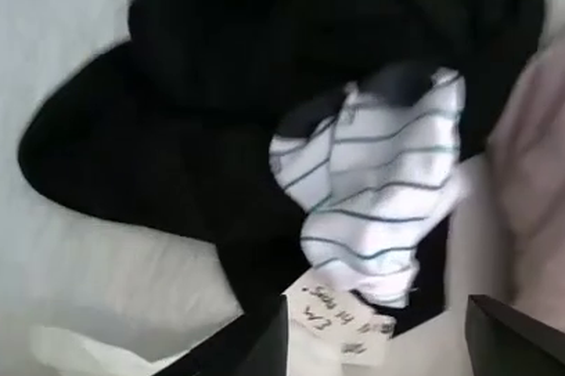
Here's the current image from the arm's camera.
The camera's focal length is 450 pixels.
Input: Camera view: the white tag at x=327, y=311 left or right of the gripper? Tell me briefly.
Output: That's left.
Input: How far is the white tag at x=327, y=311 beyond where the jaws currently end, along the gripper axis? Use inches. Tell me briefly.
Output: 6.0 inches or so.
